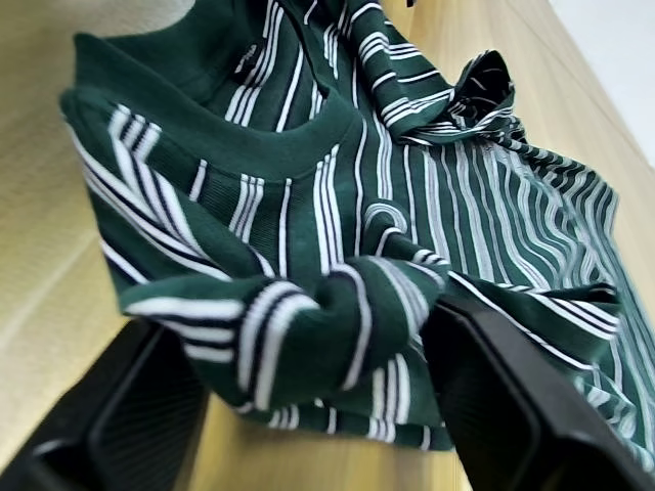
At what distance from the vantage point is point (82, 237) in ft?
0.30

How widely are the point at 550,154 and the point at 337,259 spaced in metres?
0.27

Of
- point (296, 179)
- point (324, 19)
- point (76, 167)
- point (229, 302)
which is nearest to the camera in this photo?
point (229, 302)

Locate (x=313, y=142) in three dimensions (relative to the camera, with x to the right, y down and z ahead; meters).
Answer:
(-0.006, -0.056, 0.145)

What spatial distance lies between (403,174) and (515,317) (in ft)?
0.34

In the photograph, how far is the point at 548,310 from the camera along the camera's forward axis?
0.11 meters

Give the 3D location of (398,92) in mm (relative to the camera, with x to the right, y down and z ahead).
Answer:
(45, -108, 196)

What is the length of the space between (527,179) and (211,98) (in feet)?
0.82

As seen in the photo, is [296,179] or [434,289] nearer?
[434,289]

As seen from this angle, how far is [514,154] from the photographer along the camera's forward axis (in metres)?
0.27

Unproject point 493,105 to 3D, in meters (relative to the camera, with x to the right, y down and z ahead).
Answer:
(0.124, -0.118, 0.232)

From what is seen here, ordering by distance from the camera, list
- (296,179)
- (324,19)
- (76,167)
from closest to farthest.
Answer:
(76,167)
(296,179)
(324,19)

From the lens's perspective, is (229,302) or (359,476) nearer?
(229,302)

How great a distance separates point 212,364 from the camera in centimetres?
6.2

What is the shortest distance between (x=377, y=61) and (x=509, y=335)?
0.632ft

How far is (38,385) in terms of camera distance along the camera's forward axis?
7.7 centimetres

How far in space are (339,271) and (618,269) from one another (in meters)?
0.34

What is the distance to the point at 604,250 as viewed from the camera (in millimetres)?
280

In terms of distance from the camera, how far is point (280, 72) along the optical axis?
0.16 m

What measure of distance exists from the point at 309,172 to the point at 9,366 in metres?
0.12

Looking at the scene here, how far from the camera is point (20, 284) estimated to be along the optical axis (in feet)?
0.27

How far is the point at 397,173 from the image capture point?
0.592 feet

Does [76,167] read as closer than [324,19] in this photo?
Yes
